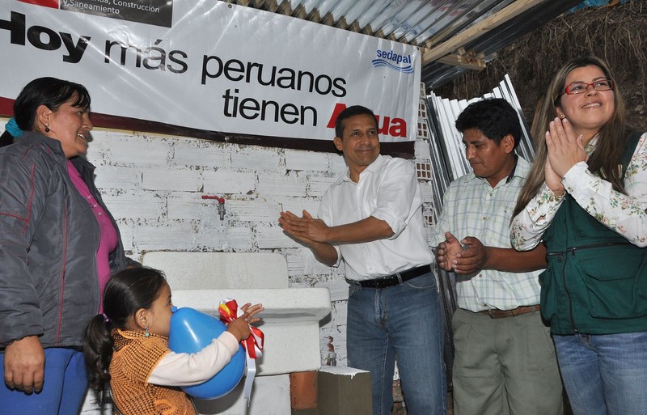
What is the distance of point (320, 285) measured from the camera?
134 inches

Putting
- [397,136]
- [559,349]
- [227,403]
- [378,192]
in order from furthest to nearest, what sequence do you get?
1. [397,136]
2. [378,192]
3. [227,403]
4. [559,349]

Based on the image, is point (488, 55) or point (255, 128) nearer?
point (255, 128)

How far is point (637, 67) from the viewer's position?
447 centimetres

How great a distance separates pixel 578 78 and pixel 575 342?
87 cm

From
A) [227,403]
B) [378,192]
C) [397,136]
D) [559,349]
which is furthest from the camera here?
[397,136]

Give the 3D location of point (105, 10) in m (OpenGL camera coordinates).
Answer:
(-1.14, 1.04, -2.87)

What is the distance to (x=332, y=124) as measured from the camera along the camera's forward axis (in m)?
3.49

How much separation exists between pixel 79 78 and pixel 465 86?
3.73 meters

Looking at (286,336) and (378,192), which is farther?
(378,192)

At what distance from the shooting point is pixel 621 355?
1.60 metres

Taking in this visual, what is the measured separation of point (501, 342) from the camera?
245 centimetres

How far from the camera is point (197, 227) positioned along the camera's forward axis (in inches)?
122

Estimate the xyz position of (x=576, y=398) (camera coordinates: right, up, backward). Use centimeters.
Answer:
(81, -61, -175)

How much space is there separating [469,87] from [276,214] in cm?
288

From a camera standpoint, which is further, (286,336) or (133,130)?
(133,130)

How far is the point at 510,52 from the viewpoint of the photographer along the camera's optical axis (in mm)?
5410

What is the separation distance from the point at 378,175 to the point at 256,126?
844mm

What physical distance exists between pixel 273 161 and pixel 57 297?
1750mm

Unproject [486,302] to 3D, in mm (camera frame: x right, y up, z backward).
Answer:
(745, -436, -2502)

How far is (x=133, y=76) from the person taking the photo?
115 inches

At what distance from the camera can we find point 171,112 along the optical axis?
3025 mm

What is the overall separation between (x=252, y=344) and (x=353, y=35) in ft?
7.79
